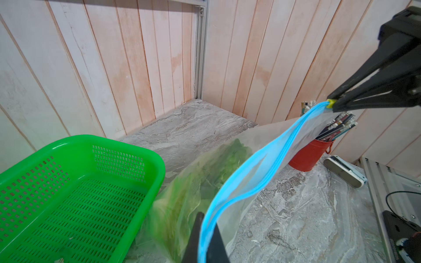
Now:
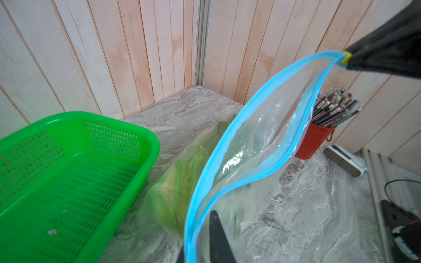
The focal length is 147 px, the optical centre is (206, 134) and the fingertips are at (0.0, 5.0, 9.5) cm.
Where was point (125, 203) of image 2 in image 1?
[135, 229]
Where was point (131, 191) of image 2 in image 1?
[140, 215]
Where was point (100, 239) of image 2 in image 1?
out of view
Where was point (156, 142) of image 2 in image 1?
[161, 164]
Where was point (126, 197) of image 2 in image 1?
[136, 222]
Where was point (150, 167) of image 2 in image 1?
[157, 190]
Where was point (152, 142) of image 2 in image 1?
[158, 164]
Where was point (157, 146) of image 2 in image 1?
[163, 168]
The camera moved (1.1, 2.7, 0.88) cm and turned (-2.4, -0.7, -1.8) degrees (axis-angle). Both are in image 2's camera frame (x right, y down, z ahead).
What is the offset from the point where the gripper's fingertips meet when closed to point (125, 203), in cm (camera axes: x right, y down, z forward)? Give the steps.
In image 1: (135, 229)
Lens distortion: small, but non-square pixels can throw off triangulation
Depth ≈ 21.5 cm
Right of the camera ≈ -11.9 cm
Down from the camera ≈ 9.5 cm
Offset = (right, down, depth) − fingertips = (-11.9, 9.5, 21.5) − (0.0, 5.0, 9.5) = (-11.9, 4.5, 12.0) cm
Would closing now pinch that exact spot? no
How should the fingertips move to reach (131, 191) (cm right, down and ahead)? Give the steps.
In image 1: (140, 215)
Lens distortion: small, but non-square pixels can throw off triangulation
Depth ≈ 22.7 cm
Right of the camera ≈ -11.6 cm
Down from the camera ≈ 8.2 cm
Offset = (right, down, depth) − fingertips = (-11.6, 8.2, 22.7) − (0.0, 5.0, 9.5) = (-11.6, 3.2, 13.2) cm
Would closing now pinch that exact spot? no
